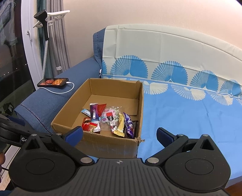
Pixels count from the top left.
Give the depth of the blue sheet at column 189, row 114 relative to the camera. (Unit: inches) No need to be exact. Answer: 20 in
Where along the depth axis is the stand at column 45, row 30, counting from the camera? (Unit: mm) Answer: 583 mm
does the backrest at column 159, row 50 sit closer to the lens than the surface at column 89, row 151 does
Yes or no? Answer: no
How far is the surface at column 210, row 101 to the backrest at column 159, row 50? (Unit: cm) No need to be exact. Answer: 50 cm
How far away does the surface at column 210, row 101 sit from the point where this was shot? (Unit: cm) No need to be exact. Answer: 57 cm
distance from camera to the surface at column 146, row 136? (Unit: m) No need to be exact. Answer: 0.43 m
